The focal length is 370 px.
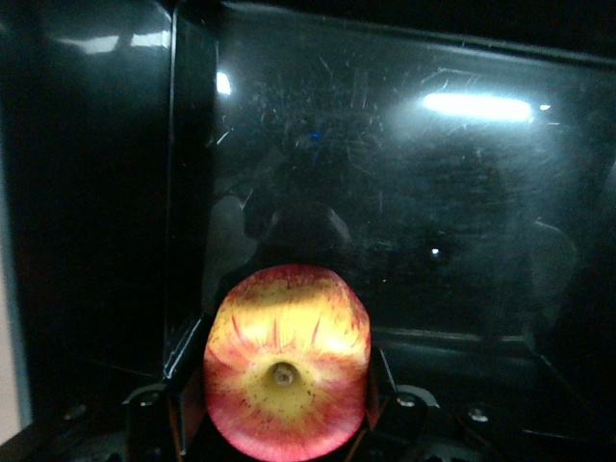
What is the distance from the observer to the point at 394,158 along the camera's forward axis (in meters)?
0.193

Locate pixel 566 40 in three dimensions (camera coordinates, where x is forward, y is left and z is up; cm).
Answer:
(16.1, -11.1, 8.5)

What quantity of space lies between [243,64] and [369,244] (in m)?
0.113

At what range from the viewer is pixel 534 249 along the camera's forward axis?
8.03 inches

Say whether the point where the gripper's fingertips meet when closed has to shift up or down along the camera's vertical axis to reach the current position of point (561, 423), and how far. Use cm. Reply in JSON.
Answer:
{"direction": "down", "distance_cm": 5.8}

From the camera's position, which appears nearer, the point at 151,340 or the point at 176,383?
the point at 176,383

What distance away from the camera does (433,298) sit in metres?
0.215

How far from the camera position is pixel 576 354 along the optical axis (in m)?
0.222

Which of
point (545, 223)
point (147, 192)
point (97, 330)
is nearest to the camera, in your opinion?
point (97, 330)

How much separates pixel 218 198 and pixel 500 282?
164 millimetres

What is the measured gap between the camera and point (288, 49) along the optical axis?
0.587 feet

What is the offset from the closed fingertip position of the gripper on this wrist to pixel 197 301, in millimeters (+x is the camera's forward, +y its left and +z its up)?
(55, 56, 23)

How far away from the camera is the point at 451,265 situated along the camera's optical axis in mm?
208

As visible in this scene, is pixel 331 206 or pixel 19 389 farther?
pixel 331 206

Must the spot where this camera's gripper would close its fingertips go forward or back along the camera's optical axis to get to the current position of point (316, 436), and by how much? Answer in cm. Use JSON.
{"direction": "back", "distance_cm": 3.3}

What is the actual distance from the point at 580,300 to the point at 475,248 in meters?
0.071

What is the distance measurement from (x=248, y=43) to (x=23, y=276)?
137mm

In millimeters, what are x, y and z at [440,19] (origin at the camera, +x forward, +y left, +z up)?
(161, -56, 94)

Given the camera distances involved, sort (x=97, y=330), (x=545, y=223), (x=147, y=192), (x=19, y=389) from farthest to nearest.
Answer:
(x=545, y=223), (x=147, y=192), (x=97, y=330), (x=19, y=389)

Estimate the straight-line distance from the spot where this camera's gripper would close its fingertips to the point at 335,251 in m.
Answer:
0.073

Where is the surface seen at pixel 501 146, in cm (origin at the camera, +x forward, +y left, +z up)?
(18.9, -9.7, 4.5)

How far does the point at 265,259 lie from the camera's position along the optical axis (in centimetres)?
21.1

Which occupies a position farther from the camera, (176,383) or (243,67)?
(243,67)

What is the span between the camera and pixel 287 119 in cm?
18.9

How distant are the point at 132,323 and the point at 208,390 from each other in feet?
0.220

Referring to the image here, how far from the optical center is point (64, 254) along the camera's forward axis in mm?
128

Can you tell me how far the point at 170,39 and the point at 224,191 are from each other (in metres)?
0.076
